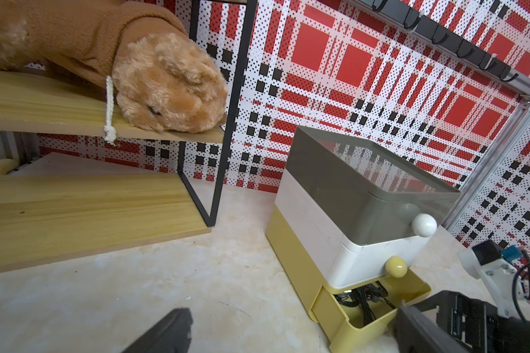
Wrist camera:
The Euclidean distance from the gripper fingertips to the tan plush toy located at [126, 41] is 11.5 in.
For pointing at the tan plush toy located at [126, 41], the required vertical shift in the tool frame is up.
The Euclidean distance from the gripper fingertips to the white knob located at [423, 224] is 9.6 in.
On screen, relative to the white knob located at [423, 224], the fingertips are lower.
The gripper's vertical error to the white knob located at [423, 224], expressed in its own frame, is 2.7 in down.
